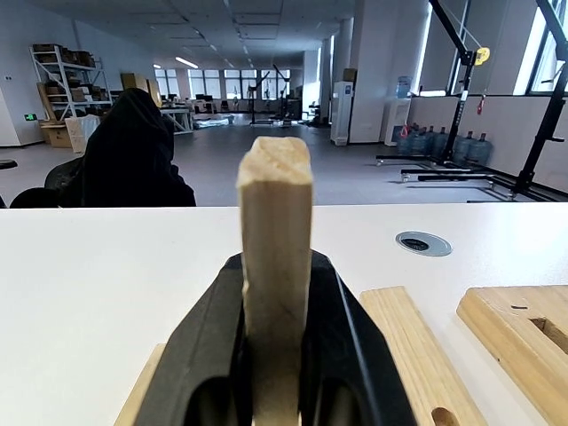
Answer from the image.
What distance is the spot at (x=536, y=295) from the camera at? No need to be exact. Write numbers in words.
Answer: One hundred seventy-five millimetres.
Does the tilted crossbar at (x=274, y=222) fall at a range of less than 90 millimetres from the camera? Answer yes or no.
Answer: Yes.
i need the depth for the spot at (x=423, y=406)
No need to be exact. Write numbers in words.
Answer: One hundred twenty millimetres.
I'd like the distance from the camera to the spot at (x=532, y=350). No need to be exact. Write numbers in words.
Answer: One hundred forty-four millimetres.
Tell me how far into the scene the spot at (x=454, y=393) sits, measured from the camera. No need to be exact. Write numbers in words.
Answer: One hundred twenty-five millimetres.
